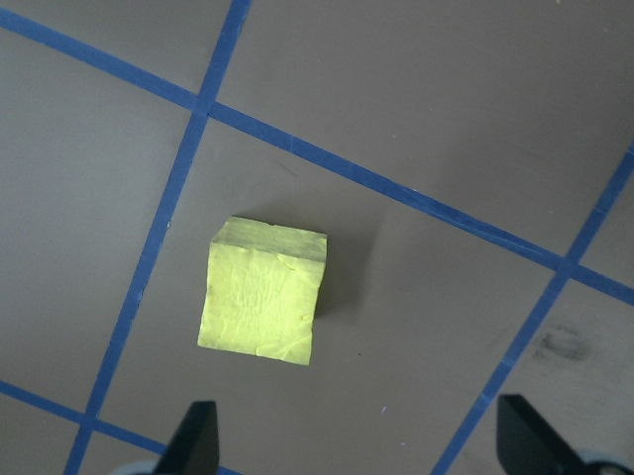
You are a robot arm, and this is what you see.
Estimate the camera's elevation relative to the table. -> The camera is at 27.9 centimeters.
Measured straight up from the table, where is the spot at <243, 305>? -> It's 6.1 centimeters up.
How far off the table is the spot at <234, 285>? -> Its height is 6.2 centimeters.
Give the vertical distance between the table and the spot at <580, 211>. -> It's 0.0 centimeters up.
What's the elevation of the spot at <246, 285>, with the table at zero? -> Its height is 6.1 centimeters.
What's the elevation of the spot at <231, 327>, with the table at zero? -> It's 6.2 centimeters up.
